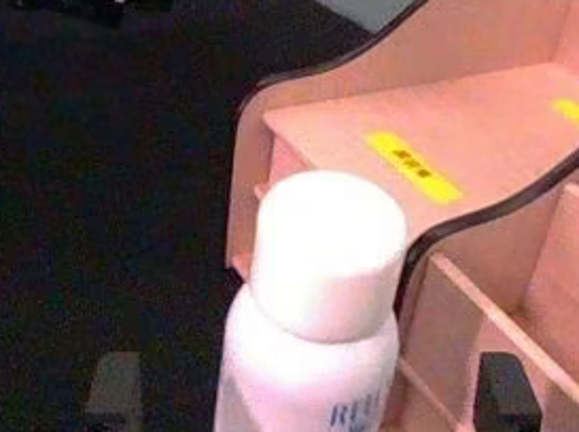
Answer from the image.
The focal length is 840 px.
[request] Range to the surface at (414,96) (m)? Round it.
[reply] 0.38 m
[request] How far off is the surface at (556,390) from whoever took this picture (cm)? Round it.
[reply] 24 cm
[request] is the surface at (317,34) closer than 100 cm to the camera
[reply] Yes
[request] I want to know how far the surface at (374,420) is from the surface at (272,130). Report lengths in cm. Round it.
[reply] 16 cm
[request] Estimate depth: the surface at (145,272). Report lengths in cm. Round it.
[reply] 39 cm
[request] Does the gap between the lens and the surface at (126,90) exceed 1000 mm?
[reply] No
